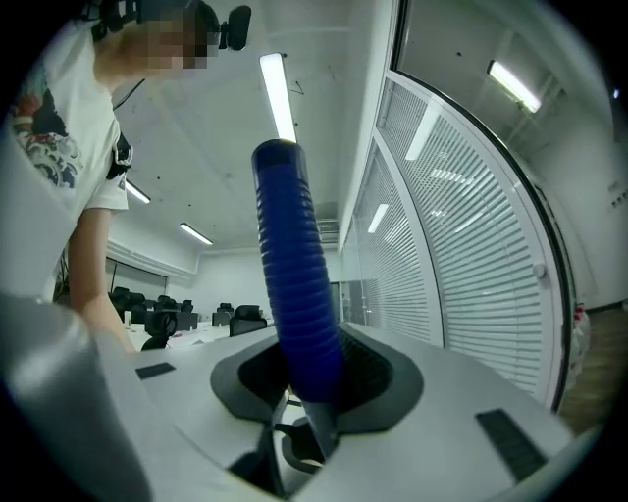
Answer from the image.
what is distance of pixel (x=185, y=288) to the camera
Answer: 13.6 feet.
what is distance of pixel (x=345, y=123) to the camera
Answer: 5.9 feet.
what is distance of pixel (x=318, y=127) to the camera
Answer: 6.7 feet.
what is distance of pixel (x=326, y=179) to the camera
Answer: 10.5 feet.
what is distance of pixel (x=211, y=224) to the camera
Answer: 13.2 feet.
what is distance of pixel (x=334, y=246) to the camera
Answer: 15.1 feet.
Report the depth value at pixel (x=402, y=229).
Answer: 2.7 feet.
In three-dimensional space, how far apart are pixel (x=326, y=179) and pixel (x=318, y=127)?
Answer: 4.1 feet.
